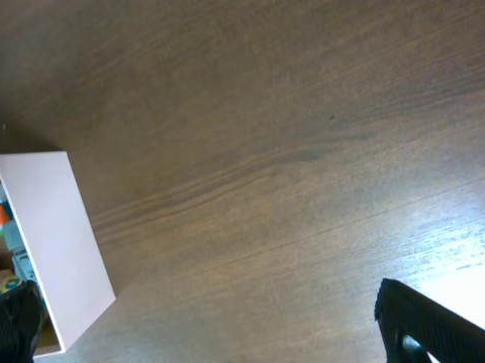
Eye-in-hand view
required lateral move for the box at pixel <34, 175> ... Left.
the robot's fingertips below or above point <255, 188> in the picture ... Below.
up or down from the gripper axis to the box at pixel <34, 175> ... Down.
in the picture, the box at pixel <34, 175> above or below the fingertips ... Above.
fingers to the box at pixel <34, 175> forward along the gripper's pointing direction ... 232mm.
